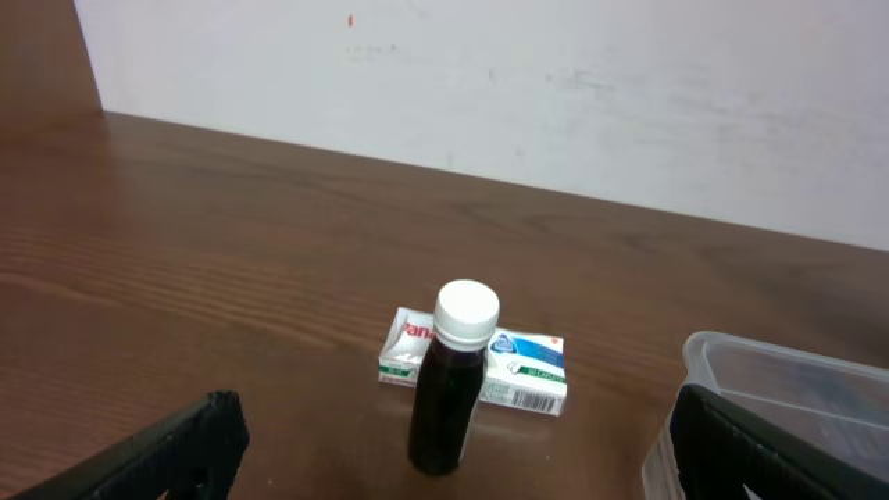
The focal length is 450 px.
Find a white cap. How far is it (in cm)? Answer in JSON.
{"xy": [467, 306], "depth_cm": 20.9}
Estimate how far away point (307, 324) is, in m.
0.340
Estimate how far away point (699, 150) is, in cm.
56.1
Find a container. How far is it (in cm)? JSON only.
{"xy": [820, 395], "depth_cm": 24.4}
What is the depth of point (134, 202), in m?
0.452
